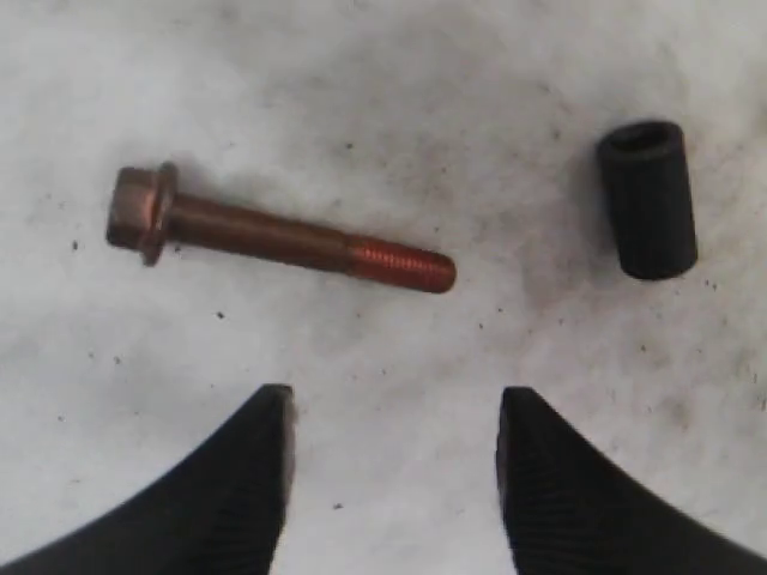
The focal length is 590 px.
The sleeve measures 2 centimeters across.
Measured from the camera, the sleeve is 13 centimeters away.
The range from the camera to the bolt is 12 centimeters.
